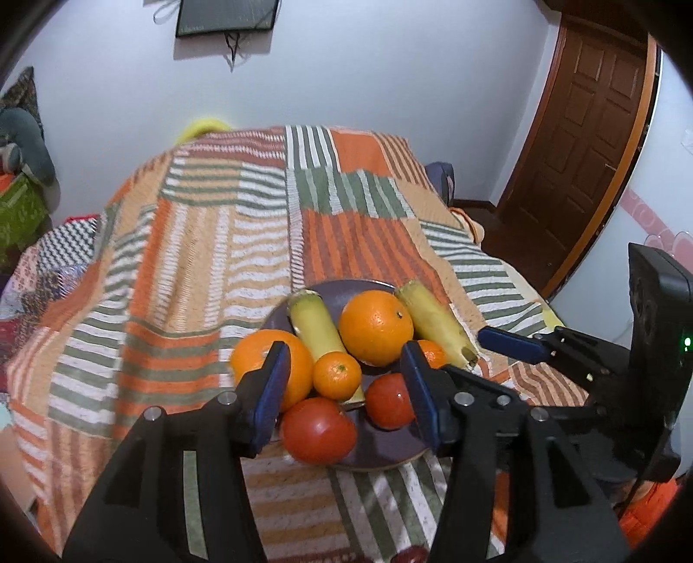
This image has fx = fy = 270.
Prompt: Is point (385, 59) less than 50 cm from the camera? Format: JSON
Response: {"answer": false}

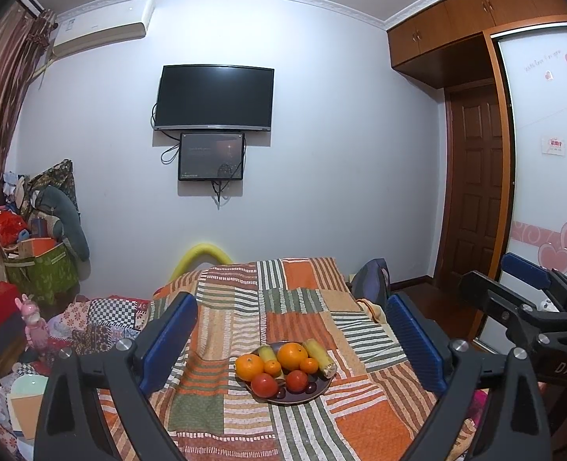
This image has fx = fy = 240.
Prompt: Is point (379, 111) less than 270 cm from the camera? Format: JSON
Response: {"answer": true}

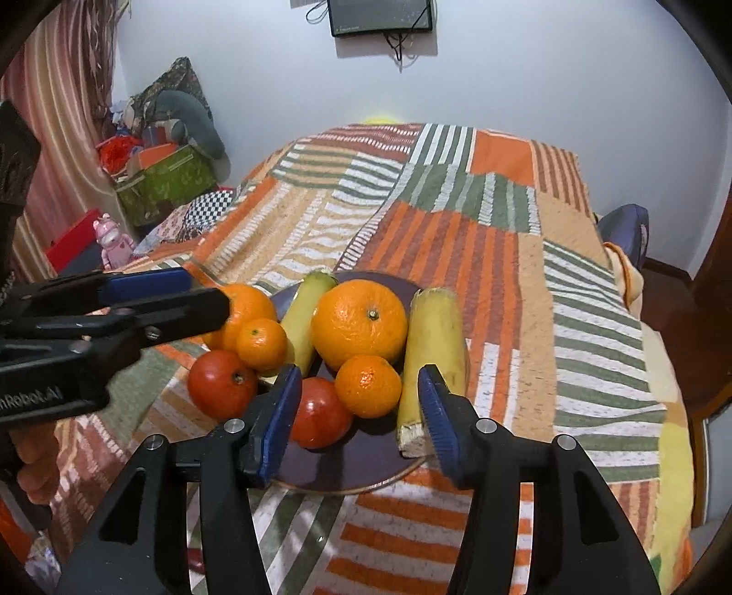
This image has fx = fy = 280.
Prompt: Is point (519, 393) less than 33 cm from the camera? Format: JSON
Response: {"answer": true}

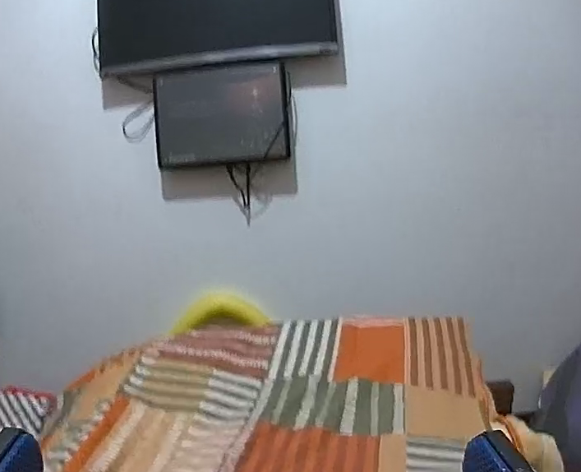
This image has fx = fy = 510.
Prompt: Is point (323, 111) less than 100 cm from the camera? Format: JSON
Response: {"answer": false}

